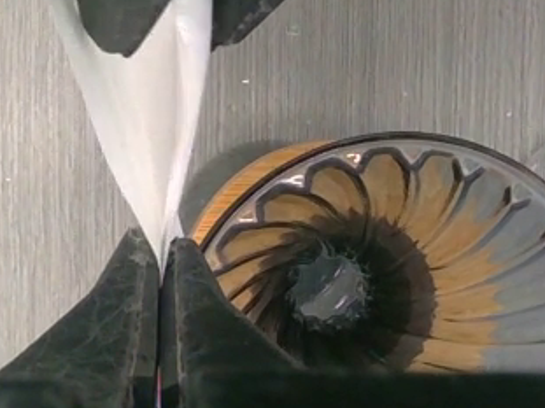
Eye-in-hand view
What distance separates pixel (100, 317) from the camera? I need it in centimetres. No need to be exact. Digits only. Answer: 10
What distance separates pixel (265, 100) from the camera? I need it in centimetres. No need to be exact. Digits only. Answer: 37
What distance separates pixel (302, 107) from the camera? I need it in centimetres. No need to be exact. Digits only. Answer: 37
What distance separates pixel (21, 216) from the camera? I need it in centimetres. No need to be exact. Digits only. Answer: 36
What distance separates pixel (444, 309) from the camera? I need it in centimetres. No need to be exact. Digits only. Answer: 23
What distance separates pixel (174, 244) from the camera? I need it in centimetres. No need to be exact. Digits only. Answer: 14
